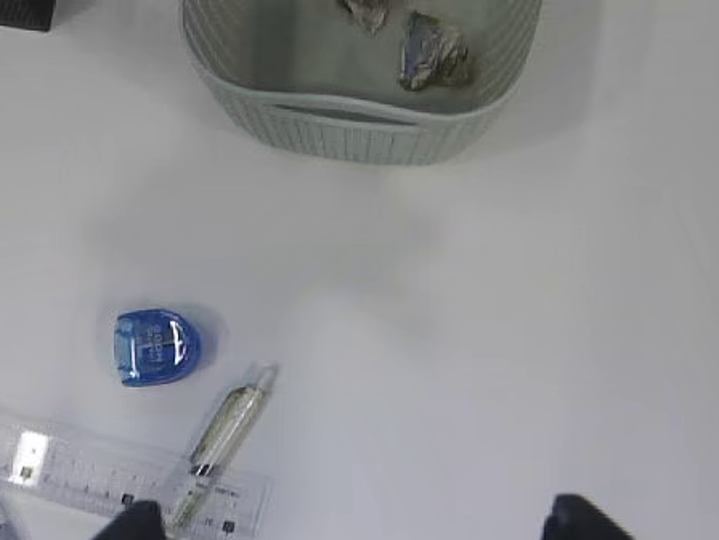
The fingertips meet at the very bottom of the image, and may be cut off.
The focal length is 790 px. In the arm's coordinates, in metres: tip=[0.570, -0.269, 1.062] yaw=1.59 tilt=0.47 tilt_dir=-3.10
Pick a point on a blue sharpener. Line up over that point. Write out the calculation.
Blue sharpener: pixel (154, 341)
Where the gripper would land: (344, 427)
Gap right in the image ≈ -0.092 m
Gap up in the image ≈ 0.044 m
Image right, in the arm's axes = (cos(yaw), sin(yaw)) = (cos(1.59), sin(1.59)) = (-0.019, 1.000)
Image up, in the arm's axes = (-sin(yaw), cos(yaw)) = (-1.000, -0.019)
Move = gap right × image right + gap up × image up = -0.092 × (-0.019, 1.000) + 0.044 × (-1.000, -0.019) = (-0.042, -0.093) m
Target = tip + move = (0.570, -0.269) + (-0.042, -0.093) = (0.528, -0.362) m
Distance to move = √((-0.042)² + (-0.093)²) = 0.102 m
Lined up before the move (within 0.02 m)? 0.102 ≥ 0.02, so no
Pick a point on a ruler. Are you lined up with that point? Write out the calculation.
Ruler: pixel (69, 466)
Where the gripper would land: (344, 427)
Gap right in the image ≈ -0.135 m
Gap up in the image ≈ -0.017 m
Image right, in the arm's axes = (cos(yaw), sin(yaw)) = (cos(1.59), sin(1.59)) = (-0.019, 1.000)
Image up, in the arm's axes = (-sin(yaw), cos(yaw)) = (-1.000, -0.019)
Move = gap right × image right + gap up × image up = -0.135 × (-0.019, 1.000) + (-0.017) × (-1.000, -0.019) = (0.020, -0.135) m
Target = tip + move = (0.570, -0.269) + (0.020, -0.135) = (0.590, -0.404) m
Distance to move = √(0.020² + (-0.135)²) = 0.136 m
Lined up (within 0.02 m)? 0.136 ≥ 0.02, so no
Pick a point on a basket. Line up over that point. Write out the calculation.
Basket: pixel (300, 79)
Where the gripper would land: (344, 427)
Gap right in the image ≈ -0.021 m
Gap up in the image ≈ 0.183 m
Image right, in the arm's axes = (cos(yaw), sin(yaw)) = (cos(1.59), sin(1.59)) = (-0.019, 1.000)
Image up, in the arm's axes = (-sin(yaw), cos(yaw)) = (-1.000, -0.019)
Move = gap right × image right + gap up × image up = -0.021 × (-0.019, 1.000) + 0.183 × (-1.000, -0.019) = (-0.183, -0.024) m
Target = tip + move = (0.570, -0.269) + (-0.183, -0.024) = (0.387, -0.293) m
Distance to move = √((-0.183)² + (-0.024)²) = 0.185 m
Lined up before the move (within 0.02 m)? 0.185 ≥ 0.02, so no
